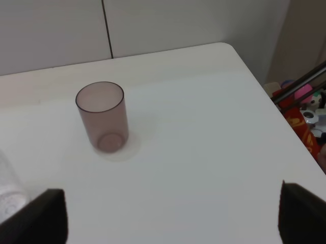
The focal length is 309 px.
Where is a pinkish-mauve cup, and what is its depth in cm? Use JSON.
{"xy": [103, 117], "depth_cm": 42.8}
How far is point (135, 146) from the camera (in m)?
0.50
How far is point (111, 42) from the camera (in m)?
0.66
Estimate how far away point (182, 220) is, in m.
0.41
